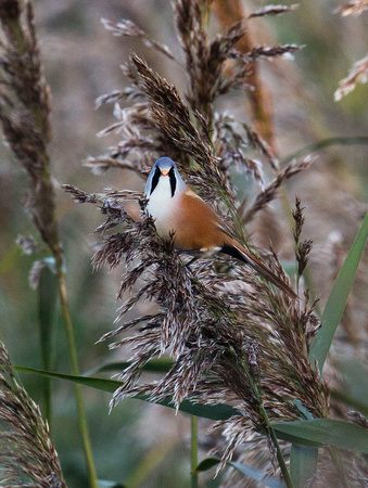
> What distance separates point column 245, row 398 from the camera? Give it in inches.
approx. 25 inches
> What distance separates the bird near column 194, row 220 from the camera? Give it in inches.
approx. 27 inches
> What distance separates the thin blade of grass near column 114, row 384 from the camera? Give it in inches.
approx. 27 inches
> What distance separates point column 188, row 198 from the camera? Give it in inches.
approx. 28 inches
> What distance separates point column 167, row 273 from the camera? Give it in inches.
approx. 25 inches
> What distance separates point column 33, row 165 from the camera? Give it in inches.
approx. 35 inches
